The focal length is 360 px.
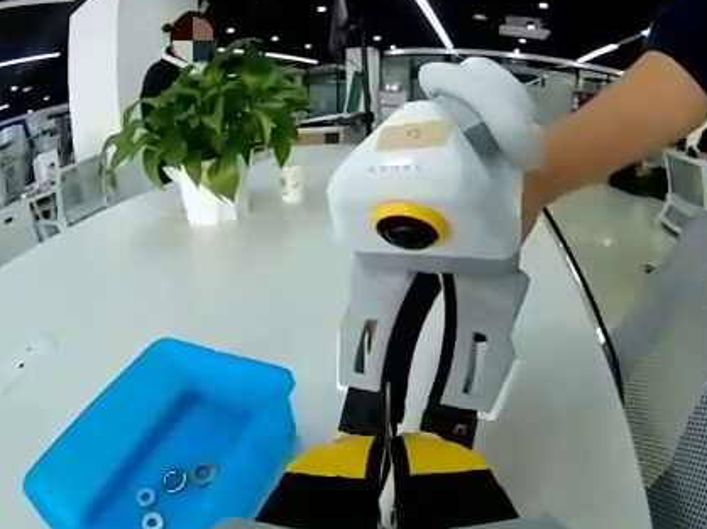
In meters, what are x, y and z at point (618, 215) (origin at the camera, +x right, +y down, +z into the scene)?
(2.929, -0.580, 3.171)

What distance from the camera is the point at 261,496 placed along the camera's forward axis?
0.18 metres

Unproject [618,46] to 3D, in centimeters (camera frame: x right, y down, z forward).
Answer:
(414.2, -361.9, 376.5)

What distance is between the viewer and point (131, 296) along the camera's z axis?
418mm

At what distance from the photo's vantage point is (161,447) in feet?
0.68

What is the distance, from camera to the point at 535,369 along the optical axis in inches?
10.34

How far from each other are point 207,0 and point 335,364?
14.401 ft

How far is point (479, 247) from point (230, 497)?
0.17 meters

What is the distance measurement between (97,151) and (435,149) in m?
3.61

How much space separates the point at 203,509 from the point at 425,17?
18.892 ft

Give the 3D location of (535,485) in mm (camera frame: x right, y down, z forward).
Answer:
(109, 136, 167)

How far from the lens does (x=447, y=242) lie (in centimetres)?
12.7

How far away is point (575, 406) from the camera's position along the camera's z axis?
0.718 feet

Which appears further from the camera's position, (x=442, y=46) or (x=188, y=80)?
(x=442, y=46)

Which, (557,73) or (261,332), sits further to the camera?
(557,73)

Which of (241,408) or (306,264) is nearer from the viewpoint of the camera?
(241,408)

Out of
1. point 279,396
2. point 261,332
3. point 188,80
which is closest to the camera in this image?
point 279,396

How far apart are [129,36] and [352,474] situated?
3.55m

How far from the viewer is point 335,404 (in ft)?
0.82

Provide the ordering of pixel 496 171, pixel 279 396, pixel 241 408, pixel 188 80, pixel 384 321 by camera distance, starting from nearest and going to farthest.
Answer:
pixel 496 171, pixel 384 321, pixel 279 396, pixel 241 408, pixel 188 80

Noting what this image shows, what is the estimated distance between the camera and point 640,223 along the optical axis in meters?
2.93

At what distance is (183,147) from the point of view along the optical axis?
513 millimetres

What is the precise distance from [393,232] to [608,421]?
227 mm
